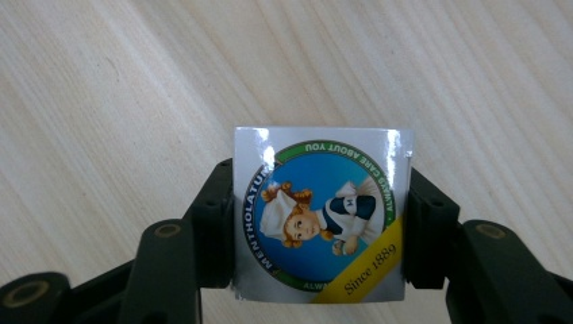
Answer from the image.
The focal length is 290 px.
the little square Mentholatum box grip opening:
2 inches
